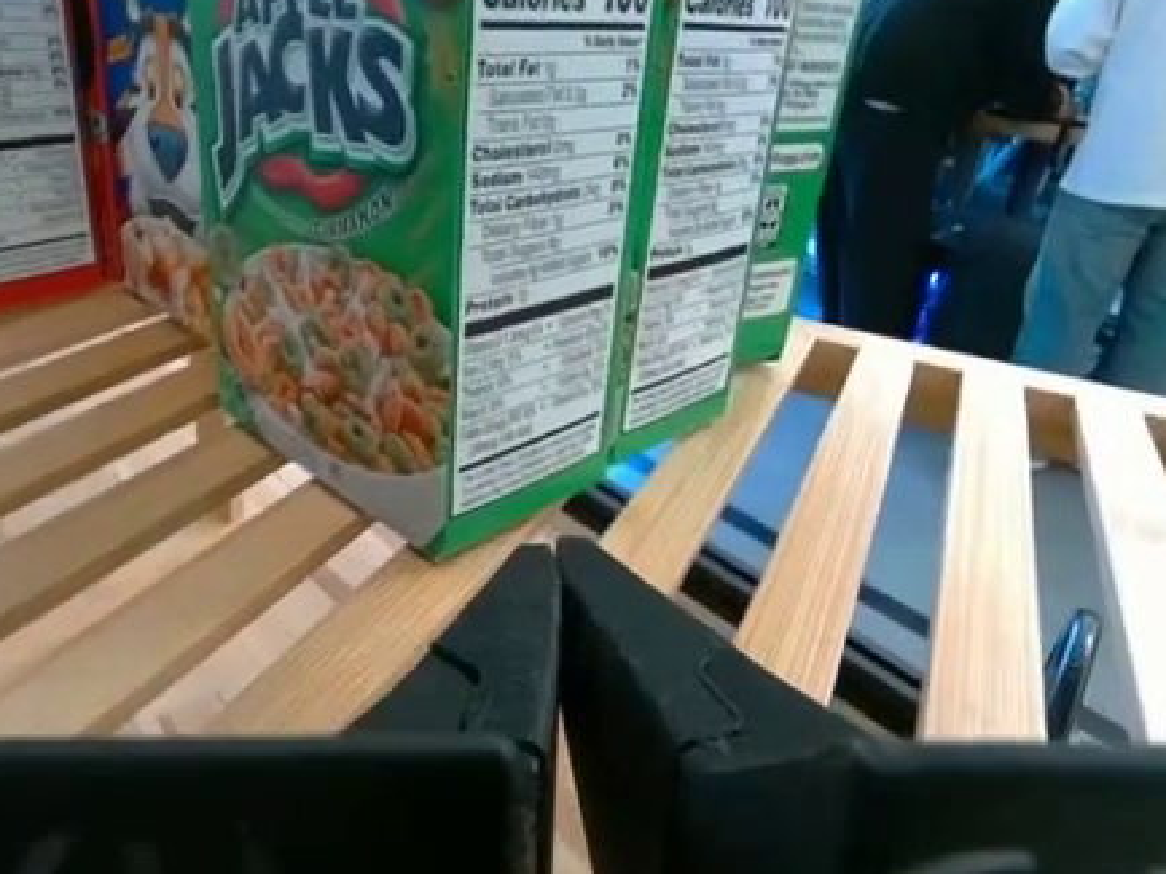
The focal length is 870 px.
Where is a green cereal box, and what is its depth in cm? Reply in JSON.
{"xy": [417, 63], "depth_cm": 12.7}
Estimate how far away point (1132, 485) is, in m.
0.20
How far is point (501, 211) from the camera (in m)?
0.14
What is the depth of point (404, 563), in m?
0.16
